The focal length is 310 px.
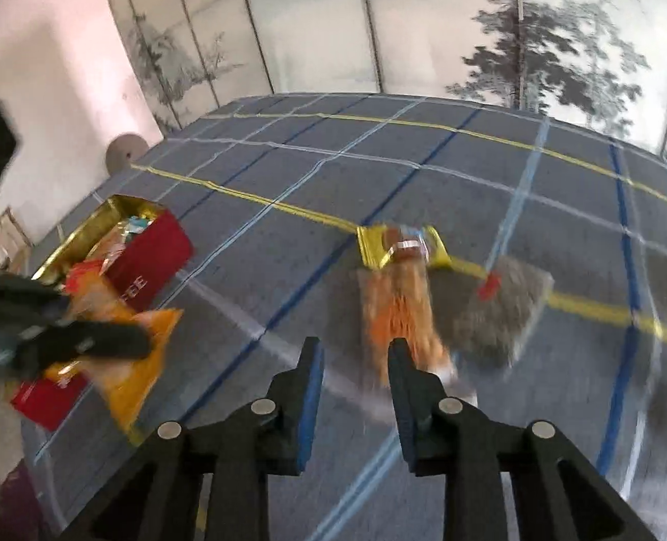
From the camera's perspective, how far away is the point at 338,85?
1038 millimetres

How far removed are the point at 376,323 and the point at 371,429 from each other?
0.058 meters

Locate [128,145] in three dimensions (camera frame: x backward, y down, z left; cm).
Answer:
(-235.6, -117.6, 198.3)

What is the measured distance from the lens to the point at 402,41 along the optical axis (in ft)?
2.561

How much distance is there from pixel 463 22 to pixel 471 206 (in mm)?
775

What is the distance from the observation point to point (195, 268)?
0.866 feet

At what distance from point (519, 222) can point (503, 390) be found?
0.142 meters

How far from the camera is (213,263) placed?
26.3 centimetres

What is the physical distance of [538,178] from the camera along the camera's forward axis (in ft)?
0.826

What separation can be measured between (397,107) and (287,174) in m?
0.234

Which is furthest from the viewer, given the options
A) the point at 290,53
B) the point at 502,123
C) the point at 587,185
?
the point at 290,53

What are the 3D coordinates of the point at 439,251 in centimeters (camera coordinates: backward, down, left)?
(-20.6, -1.3, -7.2)

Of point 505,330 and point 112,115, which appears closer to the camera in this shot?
point 505,330

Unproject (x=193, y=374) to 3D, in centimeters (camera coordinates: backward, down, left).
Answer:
(-18.7, 7.0, 9.5)

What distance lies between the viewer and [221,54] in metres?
1.176

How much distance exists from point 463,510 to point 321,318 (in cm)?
16.2

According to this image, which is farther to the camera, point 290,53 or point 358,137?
point 290,53

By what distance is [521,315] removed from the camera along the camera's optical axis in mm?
139

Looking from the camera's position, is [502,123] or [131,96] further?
[131,96]

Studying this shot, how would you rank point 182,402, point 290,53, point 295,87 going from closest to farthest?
point 182,402 → point 290,53 → point 295,87

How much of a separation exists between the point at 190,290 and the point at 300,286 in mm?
101

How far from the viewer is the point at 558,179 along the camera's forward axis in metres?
0.247

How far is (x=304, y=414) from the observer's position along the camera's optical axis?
0.274 feet
